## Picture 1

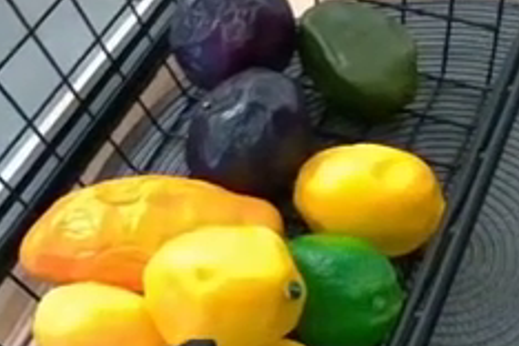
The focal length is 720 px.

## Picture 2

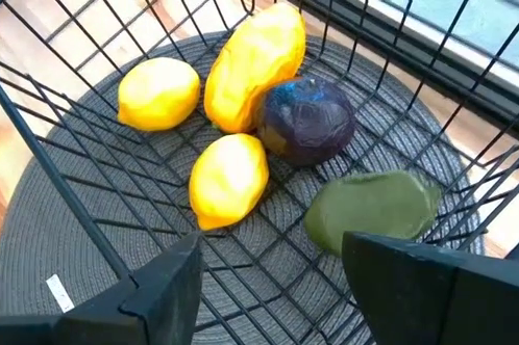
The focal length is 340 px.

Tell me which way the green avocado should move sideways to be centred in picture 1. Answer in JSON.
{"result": "left"}

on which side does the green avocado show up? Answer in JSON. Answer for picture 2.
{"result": "right"}

